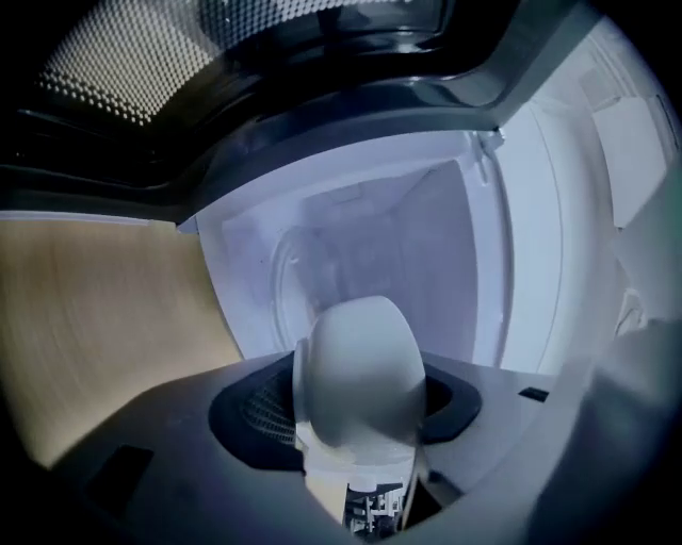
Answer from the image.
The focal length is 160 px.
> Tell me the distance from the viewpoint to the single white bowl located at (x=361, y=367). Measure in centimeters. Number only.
6.5
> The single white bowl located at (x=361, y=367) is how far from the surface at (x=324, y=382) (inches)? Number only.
0.7
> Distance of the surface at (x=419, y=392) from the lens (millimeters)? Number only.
56
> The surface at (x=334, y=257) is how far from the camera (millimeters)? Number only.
351
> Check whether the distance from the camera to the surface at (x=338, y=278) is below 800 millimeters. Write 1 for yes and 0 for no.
1
